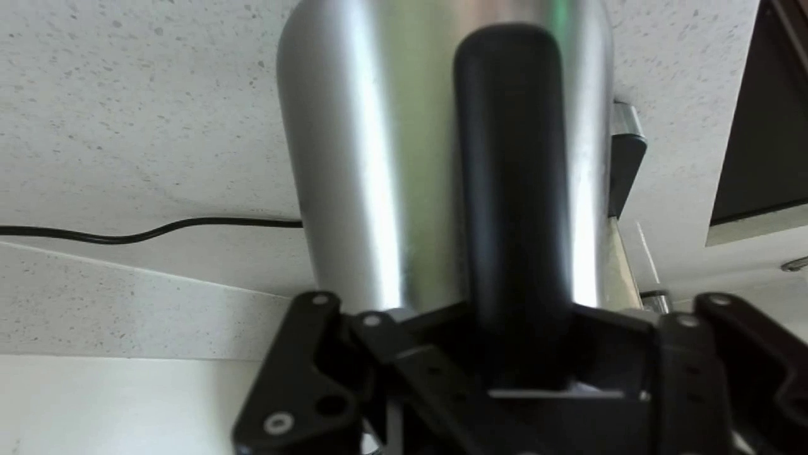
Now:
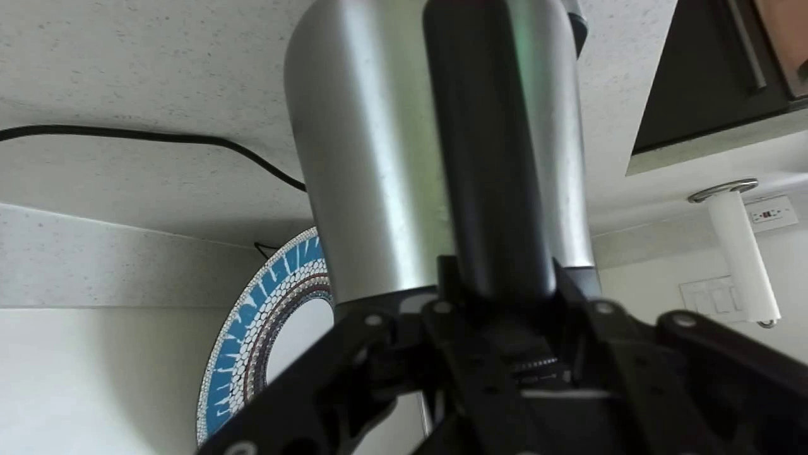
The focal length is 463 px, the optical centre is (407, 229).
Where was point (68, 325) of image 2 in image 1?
[192, 374]
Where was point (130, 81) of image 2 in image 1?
[268, 186]
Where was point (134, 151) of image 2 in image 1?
[260, 234]
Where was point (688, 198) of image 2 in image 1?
[781, 267]
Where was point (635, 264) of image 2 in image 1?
hidden
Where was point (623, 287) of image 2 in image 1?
hidden
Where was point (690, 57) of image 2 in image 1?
[771, 128]
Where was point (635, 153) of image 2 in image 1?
[714, 224]
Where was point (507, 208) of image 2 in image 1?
moved
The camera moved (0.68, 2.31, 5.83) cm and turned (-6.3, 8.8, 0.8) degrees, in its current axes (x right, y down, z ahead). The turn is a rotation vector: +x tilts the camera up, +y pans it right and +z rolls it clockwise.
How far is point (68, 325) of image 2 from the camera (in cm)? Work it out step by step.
In image 1: (192, 374)
Lens distortion: small
Without the rotation = (192, 374) rotated by (6.3, -8.8, -0.8) degrees = (108, 333)
Disparity in x = 108 - 68 = 40 px
Pixels from centre = 108 - 407 = -299 px
Depth = (focal length * move right - pixels from centre * move ahead) / disparity = (463 * 0.68 - (-299) * 5.83) / 40 = (314.84 - (-1743.17)) / 40 = 2058.01 / 40 = 51.5 cm
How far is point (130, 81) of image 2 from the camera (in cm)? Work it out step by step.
In image 1: (268, 186)
Lens distortion: small
Without the rotation = (268, 186) rotated by (6.3, -8.8, -0.8) degrees = (182, 132)
Disparity in x = 182 - 130 = 52 px
Pixels from centre = 182 - 407 = -225 px
Depth = (focal length * move right - pixels from centre * move ahead) / disparity = (463 * 0.68 - (-225) * 5.83) / 52 = (314.84 - (-1311.75)) / 52 = 1626.59 / 52 = 31.3 cm
